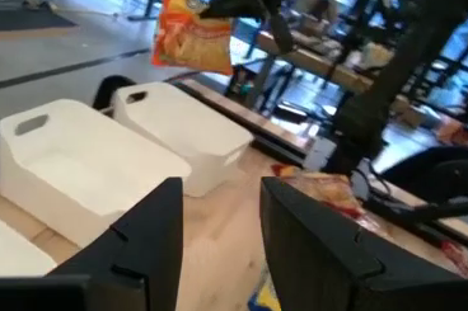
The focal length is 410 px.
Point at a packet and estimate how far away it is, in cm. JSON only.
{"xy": [192, 39], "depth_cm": 55.8}
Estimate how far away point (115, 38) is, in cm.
402.9
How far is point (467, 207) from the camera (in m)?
0.687
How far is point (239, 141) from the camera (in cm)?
64.7
